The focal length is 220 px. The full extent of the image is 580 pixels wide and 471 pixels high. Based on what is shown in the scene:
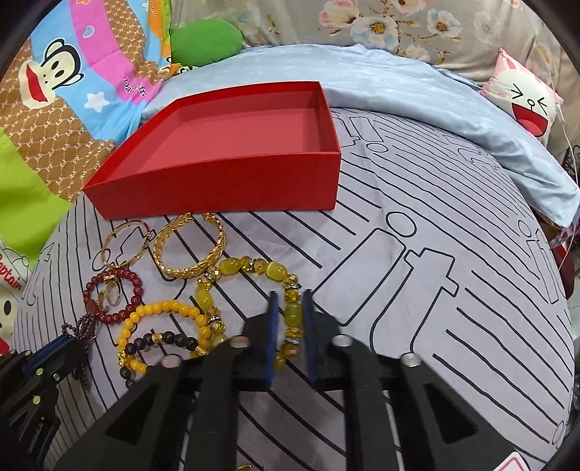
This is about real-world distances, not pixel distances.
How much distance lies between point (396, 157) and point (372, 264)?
14.6 centimetres

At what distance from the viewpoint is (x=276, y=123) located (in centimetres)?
27.4

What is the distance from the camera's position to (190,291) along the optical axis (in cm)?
13.6

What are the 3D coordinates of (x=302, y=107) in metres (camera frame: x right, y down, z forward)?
(0.018, -0.214, 0.306)

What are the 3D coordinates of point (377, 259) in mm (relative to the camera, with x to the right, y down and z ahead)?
(58, 11, 142)

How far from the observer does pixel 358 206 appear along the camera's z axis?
0.17 m

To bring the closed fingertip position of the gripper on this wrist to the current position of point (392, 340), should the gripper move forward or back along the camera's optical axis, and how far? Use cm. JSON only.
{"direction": "back", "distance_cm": 1.9}

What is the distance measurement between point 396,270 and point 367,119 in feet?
0.82

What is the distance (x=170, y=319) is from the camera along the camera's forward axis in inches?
4.88

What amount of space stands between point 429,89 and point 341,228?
49.7cm

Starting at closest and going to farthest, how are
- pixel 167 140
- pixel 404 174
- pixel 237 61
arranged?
pixel 404 174 < pixel 167 140 < pixel 237 61

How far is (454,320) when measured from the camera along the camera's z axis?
0.361ft

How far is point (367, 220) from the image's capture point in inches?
6.42

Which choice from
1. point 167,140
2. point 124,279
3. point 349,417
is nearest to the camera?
point 349,417

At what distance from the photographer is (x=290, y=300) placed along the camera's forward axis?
12.7cm

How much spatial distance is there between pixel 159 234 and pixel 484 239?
27.6cm

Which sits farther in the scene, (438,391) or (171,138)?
(171,138)

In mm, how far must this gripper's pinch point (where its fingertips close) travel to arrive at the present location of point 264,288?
21

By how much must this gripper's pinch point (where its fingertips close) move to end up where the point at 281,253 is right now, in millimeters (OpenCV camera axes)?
(-8, -30, 20)

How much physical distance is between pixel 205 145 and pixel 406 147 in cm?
25.1

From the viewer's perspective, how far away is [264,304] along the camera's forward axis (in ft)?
0.42

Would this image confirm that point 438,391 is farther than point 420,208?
No

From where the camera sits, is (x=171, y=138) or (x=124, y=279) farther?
(x=171, y=138)

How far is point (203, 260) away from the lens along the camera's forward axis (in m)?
0.14

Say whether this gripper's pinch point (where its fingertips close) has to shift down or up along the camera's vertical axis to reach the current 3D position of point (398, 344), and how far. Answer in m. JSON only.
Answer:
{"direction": "down", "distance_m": 0.021}

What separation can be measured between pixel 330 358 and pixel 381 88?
0.41 m

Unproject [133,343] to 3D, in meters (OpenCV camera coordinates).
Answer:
(-0.104, 0.066, 0.111)
